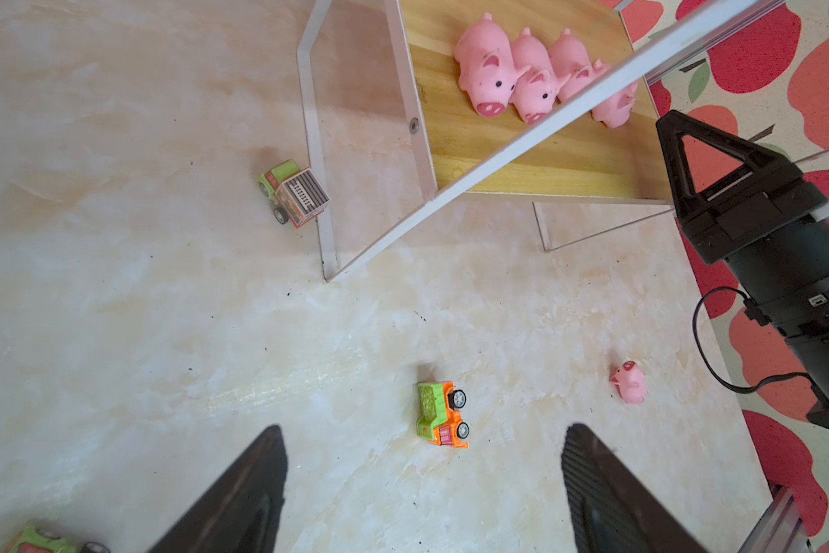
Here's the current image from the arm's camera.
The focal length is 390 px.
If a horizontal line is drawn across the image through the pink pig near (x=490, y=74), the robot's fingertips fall below it.
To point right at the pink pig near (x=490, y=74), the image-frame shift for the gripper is up.
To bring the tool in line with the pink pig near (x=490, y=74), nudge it right.
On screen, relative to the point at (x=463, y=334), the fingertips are lower.
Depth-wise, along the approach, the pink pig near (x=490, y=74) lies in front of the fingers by 15 cm.
